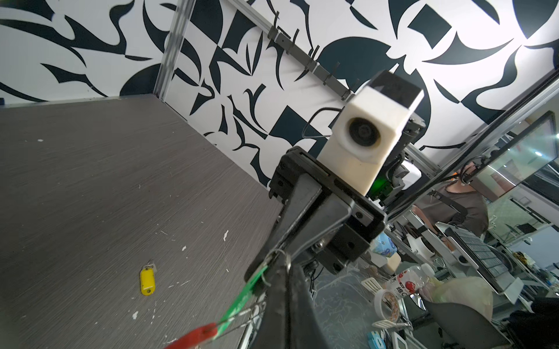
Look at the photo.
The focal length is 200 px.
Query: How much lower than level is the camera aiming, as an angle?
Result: 30 degrees
